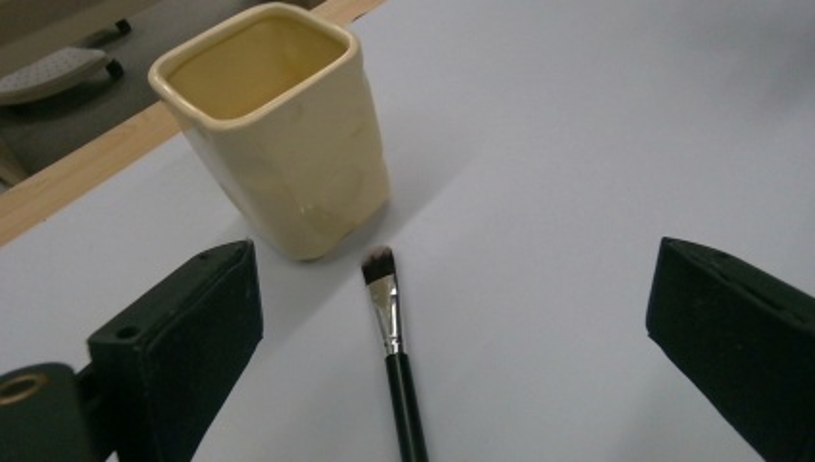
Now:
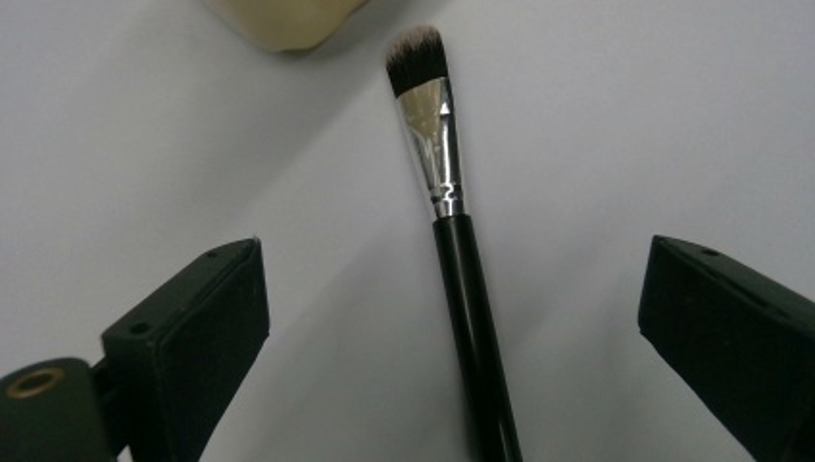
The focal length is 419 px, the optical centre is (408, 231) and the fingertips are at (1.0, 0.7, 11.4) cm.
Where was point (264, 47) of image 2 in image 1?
[290, 257]
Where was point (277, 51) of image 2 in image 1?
[298, 259]
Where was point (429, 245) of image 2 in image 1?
[382, 373]
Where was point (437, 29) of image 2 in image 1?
[390, 247]
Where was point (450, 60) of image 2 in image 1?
[398, 267]
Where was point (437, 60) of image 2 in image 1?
[390, 265]
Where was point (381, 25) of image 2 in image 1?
[358, 246]
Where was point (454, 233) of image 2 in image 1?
[398, 364]
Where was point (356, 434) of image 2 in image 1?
out of view
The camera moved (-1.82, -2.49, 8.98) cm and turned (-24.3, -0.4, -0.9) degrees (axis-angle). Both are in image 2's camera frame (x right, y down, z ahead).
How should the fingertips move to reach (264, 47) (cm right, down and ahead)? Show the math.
Same point in image 1: (290, 257)
Lens distortion: small, but the shift is too small to rely on once the turn is undone
Depth by eye ≈ 14.2 cm
Right of the camera = (x - centre x) * depth / focal length = (264 - 408) * 14.2 / 419 = -4.9 cm
Down from the camera = (y - centre y) * depth / focal length = (47 - 231) * 14.2 / 419 = -6.2 cm
From the fingertips = (right, down, depth) - fingertips = (-4.9, -6.2, 14.2) - (1.0, 0.7, 11.4) = (-5.9, -6.9, 2.8) cm
Would the fingertips close on that exact spot? no
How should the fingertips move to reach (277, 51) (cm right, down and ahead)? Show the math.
Same point in image 1: (298, 259)
Lens distortion: small, but the shift is too small to rely on once the turn is undone
Depth by eye ≈ 14.4 cm
Right of the camera = (x - centre x) * depth / focal length = (277 - 408) * 14.4 / 419 = -4.5 cm
Down from the camera = (y - centre y) * depth / focal length = (51 - 231) * 14.4 / 419 = -6.2 cm
From the fingertips = (right, down, depth) - fingertips = (-4.5, -6.2, 14.4) - (1.0, 0.7, 11.4) = (-5.5, -6.9, 3.0) cm
Would the fingertips close on that exact spot? no
